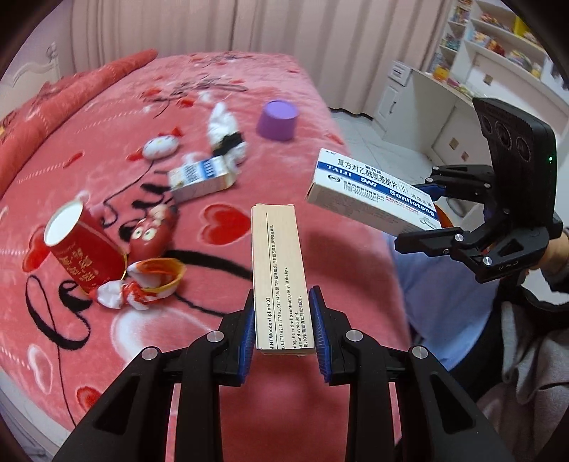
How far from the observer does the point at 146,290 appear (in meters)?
0.146

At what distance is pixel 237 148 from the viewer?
25.8 cm

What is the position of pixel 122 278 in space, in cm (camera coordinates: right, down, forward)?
(-15.9, 3.4, 17.2)

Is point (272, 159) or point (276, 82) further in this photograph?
point (276, 82)

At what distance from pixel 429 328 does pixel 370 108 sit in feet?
6.898

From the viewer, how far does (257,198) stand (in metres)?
0.250

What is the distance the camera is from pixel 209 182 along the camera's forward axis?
0.233 meters

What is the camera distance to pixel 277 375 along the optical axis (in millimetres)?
149

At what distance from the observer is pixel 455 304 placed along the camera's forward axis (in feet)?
0.660

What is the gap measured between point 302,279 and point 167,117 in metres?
0.462

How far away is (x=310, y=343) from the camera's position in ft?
0.301

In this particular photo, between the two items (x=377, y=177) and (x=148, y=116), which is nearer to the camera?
(x=377, y=177)

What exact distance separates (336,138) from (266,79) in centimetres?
40.7

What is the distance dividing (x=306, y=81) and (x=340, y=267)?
2.518 ft

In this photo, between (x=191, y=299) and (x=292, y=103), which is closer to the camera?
(x=191, y=299)

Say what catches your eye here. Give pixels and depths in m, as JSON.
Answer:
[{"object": "red bed", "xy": [107, 149], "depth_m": 0.291}, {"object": "purple cup", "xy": [277, 120], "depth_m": 0.293}]

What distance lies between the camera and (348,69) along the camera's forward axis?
1.344m

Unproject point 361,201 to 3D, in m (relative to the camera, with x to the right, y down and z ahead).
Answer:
(0.050, -0.028, 0.132)
